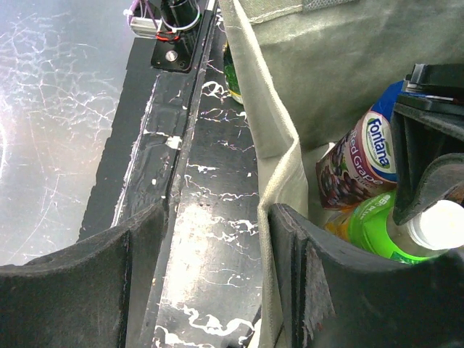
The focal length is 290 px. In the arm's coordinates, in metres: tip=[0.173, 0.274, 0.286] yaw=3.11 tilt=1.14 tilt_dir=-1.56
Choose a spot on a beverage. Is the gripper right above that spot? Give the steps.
Beverage: at (433, 232)
Spot straight below the gripper: (239, 237)
Offset right in the image: about 0.136 m
Offset up in the image: about -0.010 m
Image right, in the arm's axes = (cos(yaw), sin(yaw)) = (cos(3.11), sin(3.11)) = (-1.000, 0.032)
Image up, in the arm's axes = (-sin(yaw), cos(yaw)) = (-0.032, -1.000)
Move = offset right * image right + offset up * image up = 0.136 * (-1.000, 0.032) + (-0.010) * (-0.032, -1.000) = (-0.136, 0.014) m
New position = tip + move = (0.173, 0.274) + (-0.136, 0.014) = (0.037, 0.288) m
Distance to move = sqrt((-0.136)^2 + 0.014^2) = 0.137 m
Lined up (within 0.02 m)? 0.137 >= 0.02, so no
